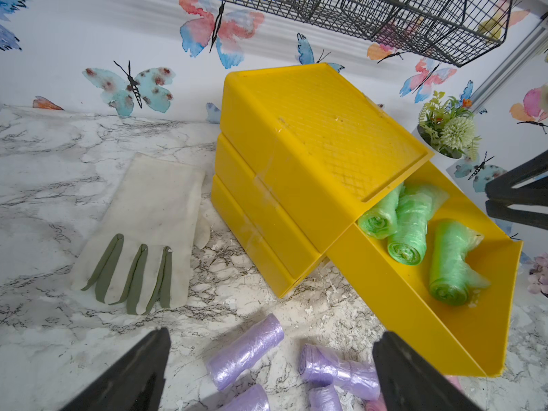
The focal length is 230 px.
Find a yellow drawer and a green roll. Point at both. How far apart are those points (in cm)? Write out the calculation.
Yellow drawer: pixel (293, 247), depth ≈ 27.2 cm
Green roll: pixel (455, 278), depth ≈ 23.0 cm
Gap in the image plane ≈ 15.9 cm
Depth gap = 27.2 - 23.0 = 4.2 cm
Total distance = √(gap in the image plane² + depth gap²) = √(15.9² + 4.2²) = 16.4 cm
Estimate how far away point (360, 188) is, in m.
0.208
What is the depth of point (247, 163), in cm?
28.8
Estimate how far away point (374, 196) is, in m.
0.206
